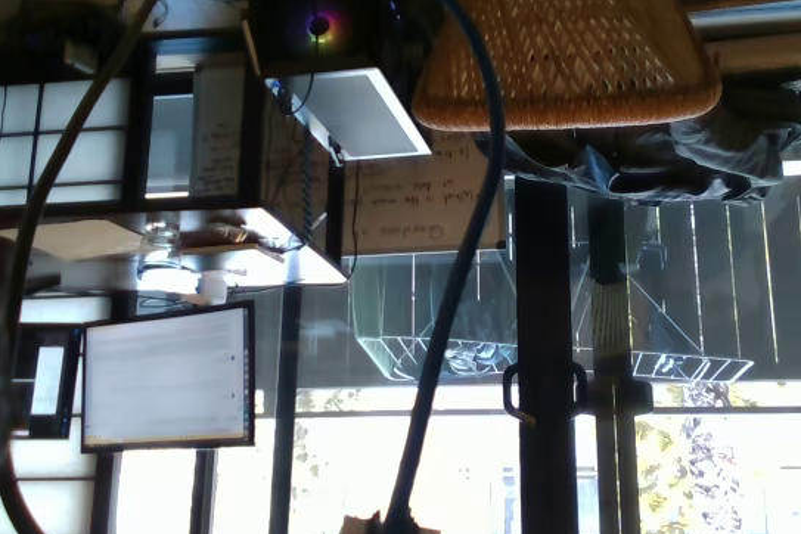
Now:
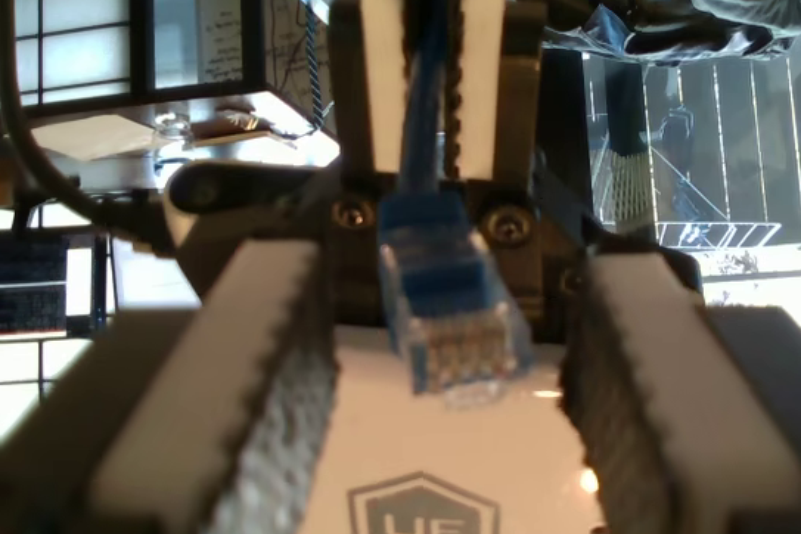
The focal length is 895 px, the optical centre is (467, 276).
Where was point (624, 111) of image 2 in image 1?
[605, 241]
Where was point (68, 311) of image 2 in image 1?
[33, 410]
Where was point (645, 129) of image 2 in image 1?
[624, 260]
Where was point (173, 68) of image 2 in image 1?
[165, 172]
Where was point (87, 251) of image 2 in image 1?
[60, 350]
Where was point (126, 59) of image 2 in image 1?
[119, 163]
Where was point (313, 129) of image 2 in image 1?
[301, 244]
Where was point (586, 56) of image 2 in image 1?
[571, 189]
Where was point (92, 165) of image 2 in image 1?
[75, 266]
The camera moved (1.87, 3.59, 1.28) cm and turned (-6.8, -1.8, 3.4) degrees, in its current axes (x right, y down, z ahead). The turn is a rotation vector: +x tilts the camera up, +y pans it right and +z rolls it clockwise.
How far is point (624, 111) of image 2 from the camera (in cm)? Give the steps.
Same point in image 1: (605, 241)
Lens distortion: small
Corrected for the turn = (605, 241) rotated by (6.8, 1.8, -3.4) degrees = (630, 124)
Disparity in y = 124 − 111 = 13 px
Pixels from centre = 124 − 276 = -152 px
Depth = (focal length × move down − pixels from centre × move ahead) / disparity = (895 × 3.59 − (-152) × 1.28) / 13 = (3213.05 − (-194.56)) / 13 = 3407.61 / 13 = 262.1 cm
